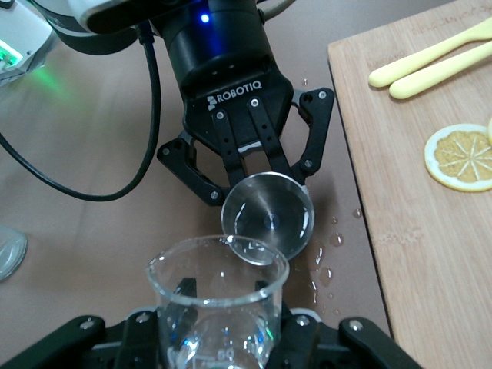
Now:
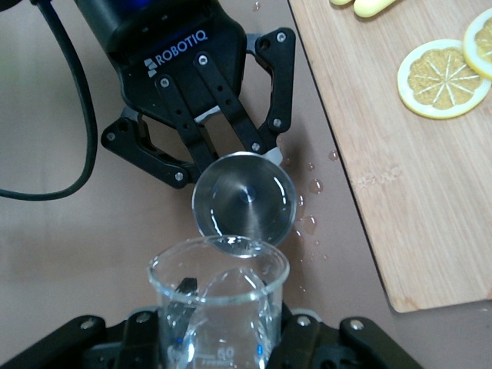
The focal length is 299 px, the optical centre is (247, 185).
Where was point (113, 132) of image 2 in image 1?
[168, 148]
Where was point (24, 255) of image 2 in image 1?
[48, 262]
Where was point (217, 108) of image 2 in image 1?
[259, 143]
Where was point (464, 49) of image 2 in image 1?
[489, 134]
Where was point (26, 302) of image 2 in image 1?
[34, 308]
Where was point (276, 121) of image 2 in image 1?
[307, 161]
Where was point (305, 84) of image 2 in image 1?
[338, 148]
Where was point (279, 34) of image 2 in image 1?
[321, 93]
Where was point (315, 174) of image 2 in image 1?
[337, 229]
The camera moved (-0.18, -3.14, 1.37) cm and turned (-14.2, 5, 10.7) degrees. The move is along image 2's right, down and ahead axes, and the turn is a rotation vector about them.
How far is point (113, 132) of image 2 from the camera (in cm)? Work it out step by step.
Same point in image 1: (168, 148)
Lens distortion: small
Without the rotation = (168, 148) rotated by (14.2, -5, -10.7) degrees = (120, 87)
Disparity in y = 87 - 132 = -45 px
Pixels from centre = 87 - 185 = -98 px
Depth = (focal length · move down - pixels from centre · move ahead) / disparity = (299 · (-3.14) - (-98) · 1.37) / (-45) = (-938.86 - (-134.26)) / (-45) = -804.6 / (-45) = 17.9 cm
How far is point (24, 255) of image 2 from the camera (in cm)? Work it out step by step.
Same point in image 1: (48, 262)
Lens distortion: small
Without the rotation = (48, 262) rotated by (14.2, -5, -10.7) degrees = (31, 227)
Disparity in y = 227 - 255 = -28 px
Pixels from centre = 227 - 185 = 42 px
Depth = (focal length · move down - pixels from centre · move ahead) / disparity = (299 · (-3.14) - 42 · 1.37) / (-28) = (-938.86 - 57.54) / (-28) = -996.4 / (-28) = 35.6 cm
